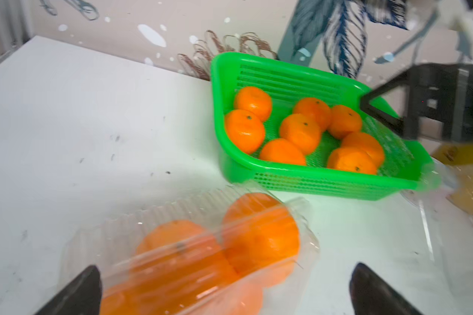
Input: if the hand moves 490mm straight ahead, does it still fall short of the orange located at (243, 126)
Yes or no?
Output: no
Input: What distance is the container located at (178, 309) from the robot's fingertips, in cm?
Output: The gap is 7.9cm.
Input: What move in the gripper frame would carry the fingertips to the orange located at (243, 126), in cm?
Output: You'd move 3.3cm right, 9.0cm down and 30.8cm forward.
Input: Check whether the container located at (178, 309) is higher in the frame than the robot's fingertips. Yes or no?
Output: No.
